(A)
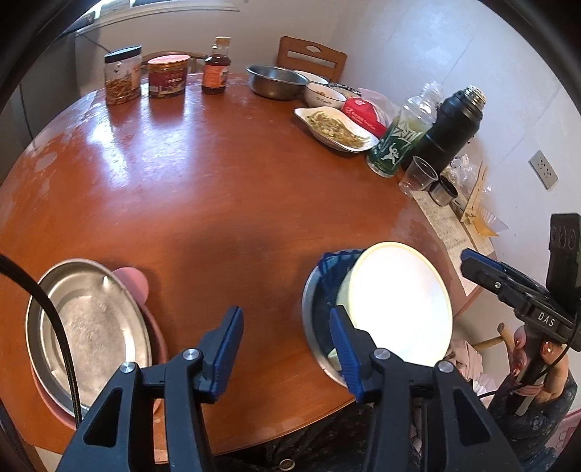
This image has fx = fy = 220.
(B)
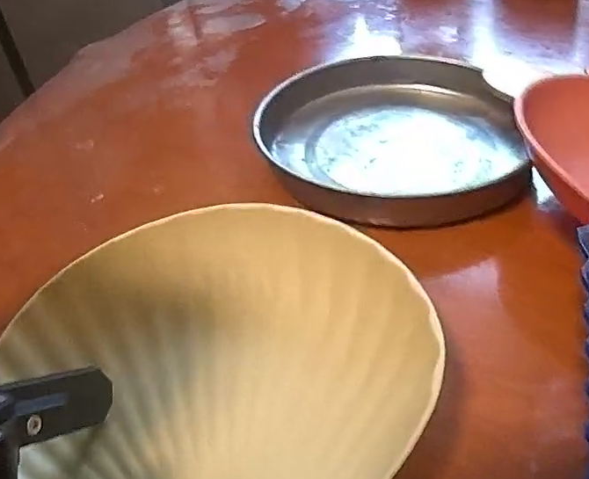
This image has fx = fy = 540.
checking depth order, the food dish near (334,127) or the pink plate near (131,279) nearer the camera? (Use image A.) The pink plate.
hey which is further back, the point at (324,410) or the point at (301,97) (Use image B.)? The point at (301,97).
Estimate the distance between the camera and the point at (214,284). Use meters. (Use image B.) 0.19 meters.
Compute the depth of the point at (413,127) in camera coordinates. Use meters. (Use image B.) 0.29 meters.
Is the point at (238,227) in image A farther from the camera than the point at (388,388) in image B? Yes.
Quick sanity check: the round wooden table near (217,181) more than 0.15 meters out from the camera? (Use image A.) Yes.
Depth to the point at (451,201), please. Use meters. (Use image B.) 0.21 meters.
